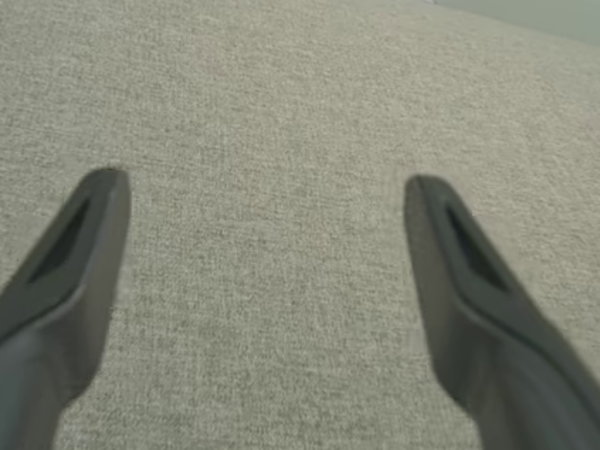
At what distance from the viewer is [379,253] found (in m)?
0.255

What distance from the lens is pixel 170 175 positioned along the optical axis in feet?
0.802

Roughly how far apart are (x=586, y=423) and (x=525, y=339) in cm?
1.2

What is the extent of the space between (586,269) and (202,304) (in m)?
0.164

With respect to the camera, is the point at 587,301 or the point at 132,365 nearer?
the point at 132,365

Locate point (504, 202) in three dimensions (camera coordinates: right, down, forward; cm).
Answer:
(8.6, -1.0, 30.2)

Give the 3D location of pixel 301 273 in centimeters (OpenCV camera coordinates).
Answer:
(0.0, 1.6, 23.7)

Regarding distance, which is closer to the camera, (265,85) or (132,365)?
(132,365)

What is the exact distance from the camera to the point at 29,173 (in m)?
0.221

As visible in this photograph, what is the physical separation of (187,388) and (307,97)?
154 millimetres

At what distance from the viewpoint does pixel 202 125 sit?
0.269 metres

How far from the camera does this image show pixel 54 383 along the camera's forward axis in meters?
0.080

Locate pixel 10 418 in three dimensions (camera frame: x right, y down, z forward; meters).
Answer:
(-0.030, 0.020, 0.071)

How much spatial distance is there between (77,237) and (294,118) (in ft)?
0.679

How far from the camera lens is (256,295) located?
0.733 ft

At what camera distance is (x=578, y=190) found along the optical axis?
0.327m

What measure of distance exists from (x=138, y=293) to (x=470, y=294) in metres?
0.138

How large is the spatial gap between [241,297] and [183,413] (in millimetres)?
43

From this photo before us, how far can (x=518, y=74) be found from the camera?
40.1 centimetres

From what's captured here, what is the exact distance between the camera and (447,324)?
3.64 inches
